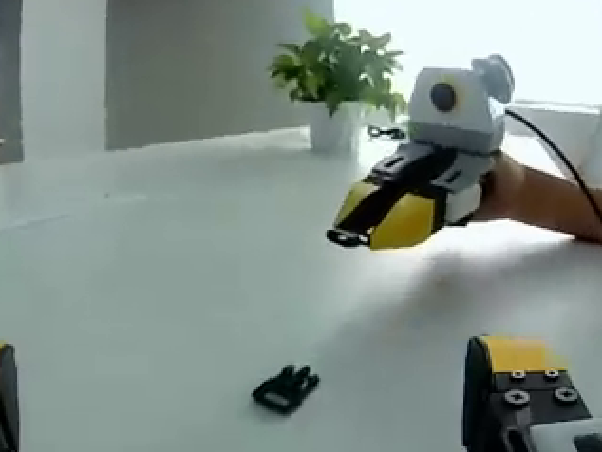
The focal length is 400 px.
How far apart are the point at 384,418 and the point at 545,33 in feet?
7.958

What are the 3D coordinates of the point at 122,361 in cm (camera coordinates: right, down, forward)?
(-8.7, 7.3, 18.4)

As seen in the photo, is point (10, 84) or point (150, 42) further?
point (150, 42)

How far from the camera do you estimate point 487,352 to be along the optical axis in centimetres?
10.1

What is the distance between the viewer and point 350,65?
93.9 cm

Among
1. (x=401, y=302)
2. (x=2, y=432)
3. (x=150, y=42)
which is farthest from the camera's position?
(x=150, y=42)

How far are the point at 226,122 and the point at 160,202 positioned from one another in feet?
8.473

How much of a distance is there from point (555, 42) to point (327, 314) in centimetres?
236.2

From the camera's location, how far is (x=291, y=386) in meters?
0.172

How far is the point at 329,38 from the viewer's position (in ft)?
3.121

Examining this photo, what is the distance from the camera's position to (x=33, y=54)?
7.133 feet

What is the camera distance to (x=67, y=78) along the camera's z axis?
8.114 feet

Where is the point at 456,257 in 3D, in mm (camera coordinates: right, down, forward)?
(136, 31, 333)

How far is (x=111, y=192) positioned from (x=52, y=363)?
1.338 ft

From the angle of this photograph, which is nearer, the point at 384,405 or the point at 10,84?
the point at 384,405

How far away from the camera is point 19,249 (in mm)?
301

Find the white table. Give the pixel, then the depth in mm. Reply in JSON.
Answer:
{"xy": [78, 310], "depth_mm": 225}

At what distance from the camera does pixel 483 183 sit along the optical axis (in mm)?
286

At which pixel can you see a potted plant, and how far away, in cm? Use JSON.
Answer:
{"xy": [338, 73], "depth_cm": 94.6}
